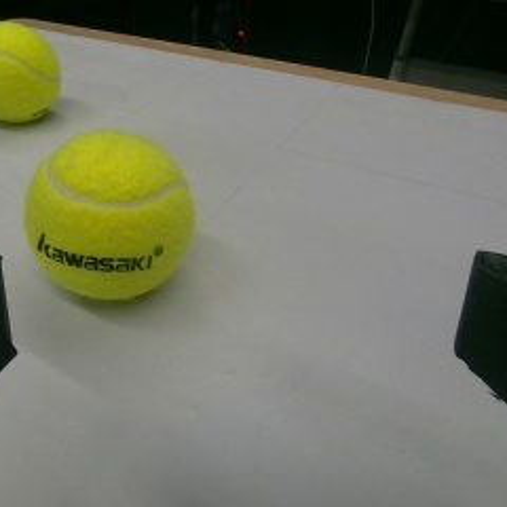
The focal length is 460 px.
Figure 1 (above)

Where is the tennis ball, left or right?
Left
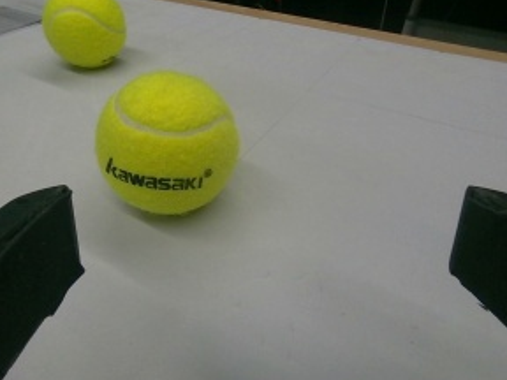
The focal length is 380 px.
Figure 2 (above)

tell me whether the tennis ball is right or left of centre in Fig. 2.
Left
